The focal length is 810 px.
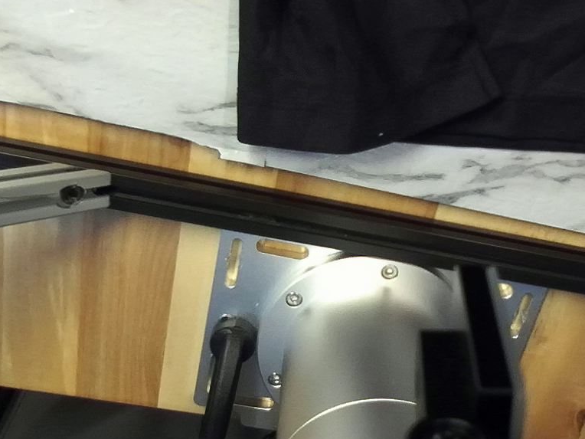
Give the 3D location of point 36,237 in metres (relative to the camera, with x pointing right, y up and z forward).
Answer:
(-0.137, -0.010, 0.453)

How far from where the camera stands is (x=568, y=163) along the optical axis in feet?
1.360

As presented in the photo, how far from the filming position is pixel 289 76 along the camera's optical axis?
394 millimetres

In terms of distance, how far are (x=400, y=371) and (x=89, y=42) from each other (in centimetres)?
21.2

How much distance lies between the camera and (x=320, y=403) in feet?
1.165

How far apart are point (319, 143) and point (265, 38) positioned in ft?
0.181

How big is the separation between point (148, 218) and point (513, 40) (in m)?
0.210

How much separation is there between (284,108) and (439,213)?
0.335ft

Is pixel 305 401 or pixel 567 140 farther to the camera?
pixel 567 140

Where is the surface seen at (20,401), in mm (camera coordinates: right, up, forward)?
(-299, -203, 919)

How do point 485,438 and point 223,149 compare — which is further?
point 223,149

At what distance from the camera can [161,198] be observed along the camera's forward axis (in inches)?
16.61

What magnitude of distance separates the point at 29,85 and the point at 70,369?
17.3 cm

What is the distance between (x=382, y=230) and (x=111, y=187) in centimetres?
14.1

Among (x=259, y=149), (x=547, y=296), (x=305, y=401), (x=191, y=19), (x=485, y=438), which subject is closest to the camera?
(x=485, y=438)

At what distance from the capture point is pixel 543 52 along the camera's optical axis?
15.26 inches

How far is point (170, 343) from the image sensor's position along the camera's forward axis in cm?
47.9

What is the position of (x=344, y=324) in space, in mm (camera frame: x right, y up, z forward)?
(26, -52, 399)

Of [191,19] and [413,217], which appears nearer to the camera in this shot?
[191,19]

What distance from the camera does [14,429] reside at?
0.889 m

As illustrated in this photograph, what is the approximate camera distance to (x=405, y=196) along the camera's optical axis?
42.8 cm

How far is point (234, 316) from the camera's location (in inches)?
18.26

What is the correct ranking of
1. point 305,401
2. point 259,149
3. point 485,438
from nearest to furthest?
point 485,438, point 305,401, point 259,149
